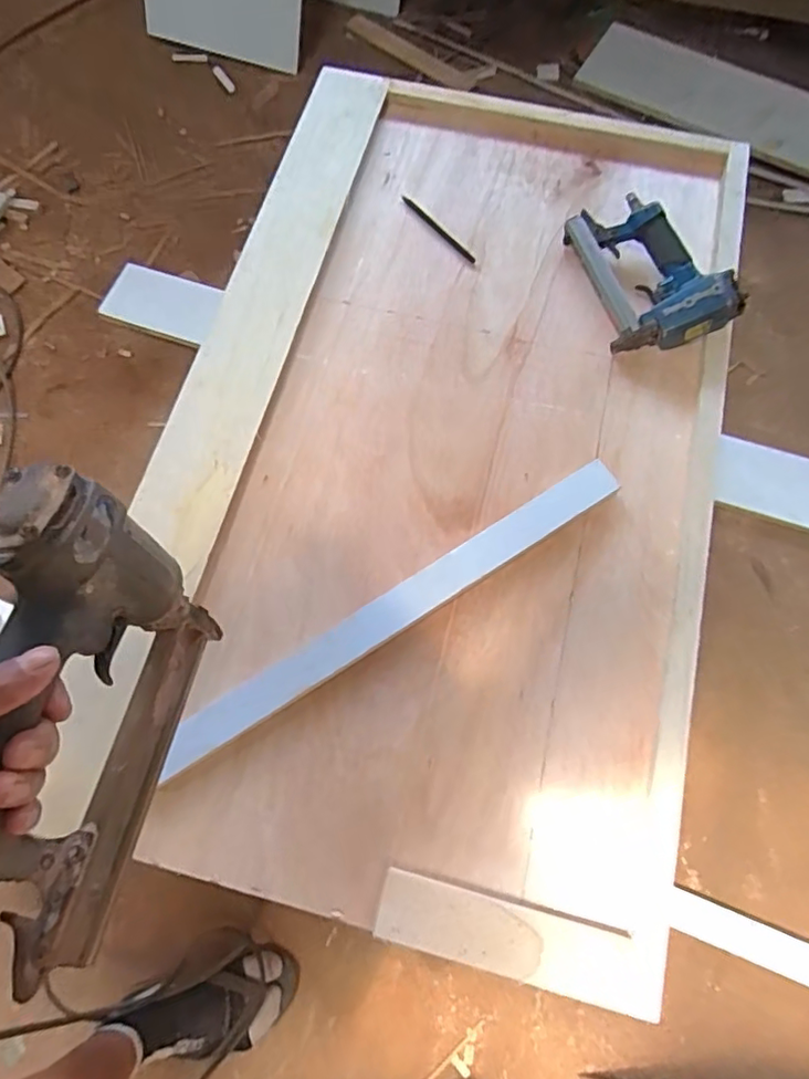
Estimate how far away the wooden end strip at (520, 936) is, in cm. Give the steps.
Edges: (376, 914), (664, 974)
Real size parallel to the image plane ≈ 24.4 cm
Size in the image = √((664 − 376)² + (974 − 914)²) = 294 px
Focal length ≈ 630 px
Depth = focal length × real size / size in the image = 630 × 24.4 / 294 = 52.3 cm
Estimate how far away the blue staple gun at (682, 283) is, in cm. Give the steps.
Edges: (627, 195), (693, 341)
Real size parallel to the image plane ≈ 18.5 cm
Size in the image = √((693 − 627)² + (341 − 195)²) = 160 px
Depth = focal length × real size / size in the image = 630 × 18.5 / 160 = 72.8 cm
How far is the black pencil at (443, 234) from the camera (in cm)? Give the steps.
Edges: (401, 195), (475, 263)
Real size parallel to the image plane ≈ 12.6 cm
Size in the image = √((475 − 401)² + (263 − 195)²) = 100 px
Depth = focal length × real size / size in the image = 630 × 12.6 / 100 = 79.4 cm
